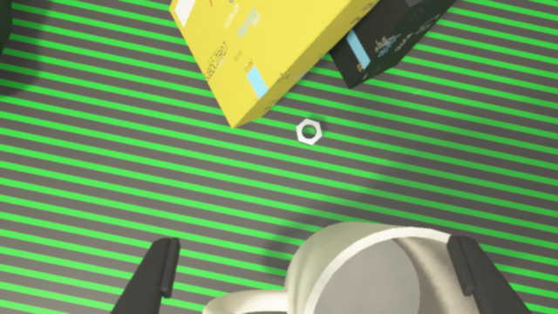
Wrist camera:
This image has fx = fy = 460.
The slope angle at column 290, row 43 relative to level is 64 degrees.
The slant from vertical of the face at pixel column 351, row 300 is 90 degrees.
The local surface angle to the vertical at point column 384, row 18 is 0 degrees.
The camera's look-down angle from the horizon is 83 degrees.
